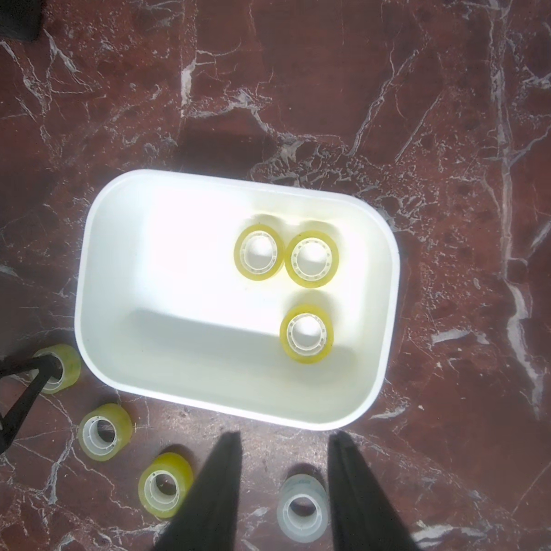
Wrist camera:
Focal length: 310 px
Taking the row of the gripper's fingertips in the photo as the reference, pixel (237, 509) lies below it.
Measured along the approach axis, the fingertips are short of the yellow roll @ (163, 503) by 10.9 cm.
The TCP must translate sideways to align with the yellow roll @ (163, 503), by 11.6 cm to the left.
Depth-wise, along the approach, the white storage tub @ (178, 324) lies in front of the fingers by 18.7 cm.
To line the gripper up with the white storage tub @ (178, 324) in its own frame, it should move 10.5 cm to the left and 9.2 cm down.
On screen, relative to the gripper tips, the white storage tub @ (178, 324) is higher.
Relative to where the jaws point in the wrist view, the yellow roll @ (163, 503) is 23.1 cm down.
